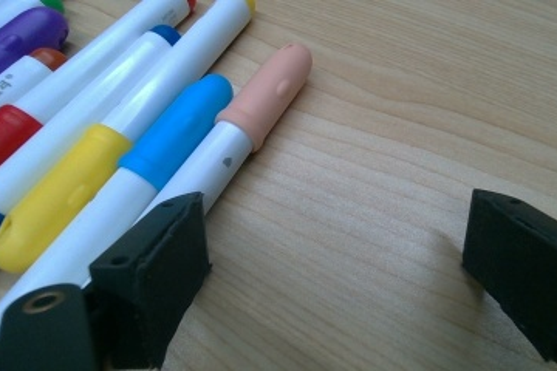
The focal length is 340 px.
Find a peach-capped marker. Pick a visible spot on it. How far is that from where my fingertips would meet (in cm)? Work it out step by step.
Where the fingertips would meet: at (334, 205), depth ~ 11.2 cm
Peach-capped marker: at (249, 116), depth ~ 11.0 cm
Forward = object depth - fingertip depth = 11.0 - 11.2 = -0.2 cm
Right of the fingertips ~ -2.8 cm
Down from the fingertips ~ -2.9 cm
Straight-line distance = sqrt(forward**2 + right**2 + down**2) = sqrt((-0.2)**2 + (-2.8)**2 + (-2.9)**2) = 4.0 cm
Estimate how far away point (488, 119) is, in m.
0.128
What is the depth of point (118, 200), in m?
0.083
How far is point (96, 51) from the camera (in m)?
0.119
